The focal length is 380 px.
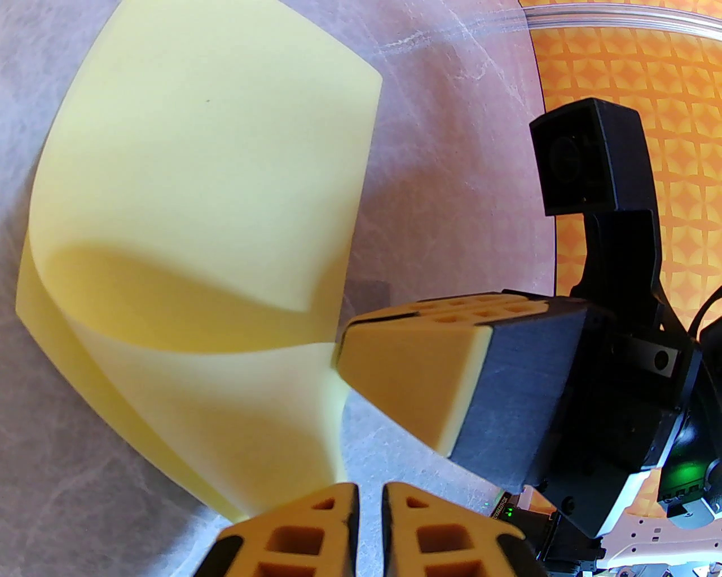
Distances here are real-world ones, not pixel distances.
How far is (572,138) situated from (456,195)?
9.1 centimetres

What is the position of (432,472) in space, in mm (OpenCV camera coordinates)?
(43, 100, 206)

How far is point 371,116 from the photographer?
0.132 meters

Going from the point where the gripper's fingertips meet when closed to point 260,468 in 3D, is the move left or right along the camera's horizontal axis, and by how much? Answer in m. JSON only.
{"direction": "left", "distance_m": 0.025}

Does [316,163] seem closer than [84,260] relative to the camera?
No

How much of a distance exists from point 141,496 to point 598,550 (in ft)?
1.371

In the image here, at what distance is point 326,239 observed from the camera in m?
0.119

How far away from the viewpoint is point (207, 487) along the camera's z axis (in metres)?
0.088

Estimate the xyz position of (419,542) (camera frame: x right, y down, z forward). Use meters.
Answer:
(0.013, 0.051, 0.068)

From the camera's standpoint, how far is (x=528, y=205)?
34.4 cm

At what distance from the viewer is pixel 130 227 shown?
0.069 metres

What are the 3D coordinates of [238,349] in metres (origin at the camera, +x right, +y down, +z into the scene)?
(-0.032, 0.012, 0.096)

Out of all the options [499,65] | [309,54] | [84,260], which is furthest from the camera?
[499,65]

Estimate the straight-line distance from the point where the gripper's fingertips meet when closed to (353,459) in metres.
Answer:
0.052

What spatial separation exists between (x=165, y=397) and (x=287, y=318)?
0.142ft

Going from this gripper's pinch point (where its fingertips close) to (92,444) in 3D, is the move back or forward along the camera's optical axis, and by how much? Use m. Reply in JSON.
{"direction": "back", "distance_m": 0.029}

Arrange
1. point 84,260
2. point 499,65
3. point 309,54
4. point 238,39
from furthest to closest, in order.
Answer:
point 499,65 > point 309,54 > point 238,39 > point 84,260

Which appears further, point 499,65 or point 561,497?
point 499,65

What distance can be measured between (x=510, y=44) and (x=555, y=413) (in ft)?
1.353

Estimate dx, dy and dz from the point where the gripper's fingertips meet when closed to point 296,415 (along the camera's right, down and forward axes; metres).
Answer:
(-0.015, -0.011, 0.023)

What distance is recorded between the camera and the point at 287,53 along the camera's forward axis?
0.315 ft

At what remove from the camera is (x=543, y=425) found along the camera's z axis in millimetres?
95

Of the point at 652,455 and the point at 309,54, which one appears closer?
the point at 652,455

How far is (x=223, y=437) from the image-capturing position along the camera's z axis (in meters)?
0.093

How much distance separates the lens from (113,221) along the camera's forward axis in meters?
0.065

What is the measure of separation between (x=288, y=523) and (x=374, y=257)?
0.324 ft

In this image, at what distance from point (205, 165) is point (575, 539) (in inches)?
17.69
